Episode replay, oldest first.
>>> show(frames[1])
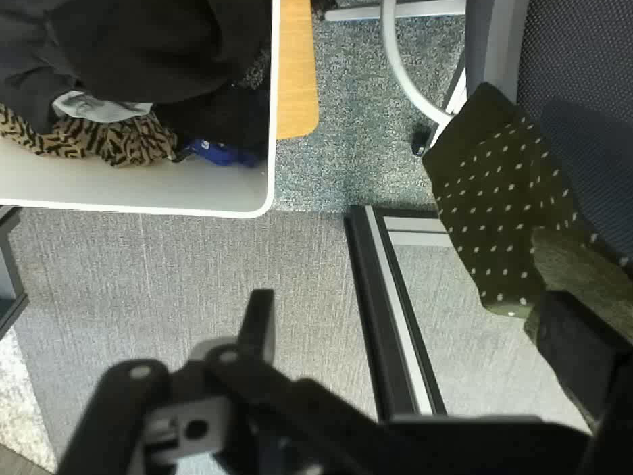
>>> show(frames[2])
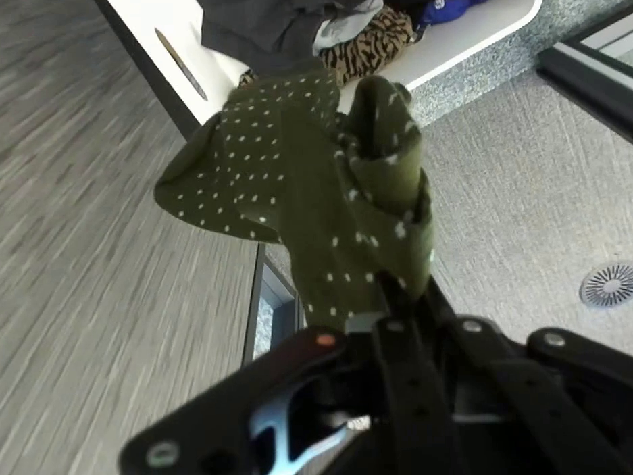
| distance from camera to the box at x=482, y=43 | 53.6 cm. |
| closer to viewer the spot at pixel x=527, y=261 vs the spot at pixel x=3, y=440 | The spot at pixel x=3, y=440. |
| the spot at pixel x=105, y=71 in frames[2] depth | 96.2 cm. |
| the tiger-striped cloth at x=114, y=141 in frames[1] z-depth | 55.9 cm. |
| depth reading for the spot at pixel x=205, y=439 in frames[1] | 11.4 cm. |
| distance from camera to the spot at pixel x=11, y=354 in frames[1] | 176.5 cm. |
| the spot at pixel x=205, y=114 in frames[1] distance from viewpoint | 50.3 cm. |
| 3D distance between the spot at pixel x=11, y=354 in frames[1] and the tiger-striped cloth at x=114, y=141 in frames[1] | 156.9 cm. |
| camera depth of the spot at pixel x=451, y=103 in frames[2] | 146.3 cm. |
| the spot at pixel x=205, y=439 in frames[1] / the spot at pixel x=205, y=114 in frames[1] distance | 43.5 cm. |
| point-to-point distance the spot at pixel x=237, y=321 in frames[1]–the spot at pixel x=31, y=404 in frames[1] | 91.0 cm. |
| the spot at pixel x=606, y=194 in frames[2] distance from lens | 165.6 cm. |
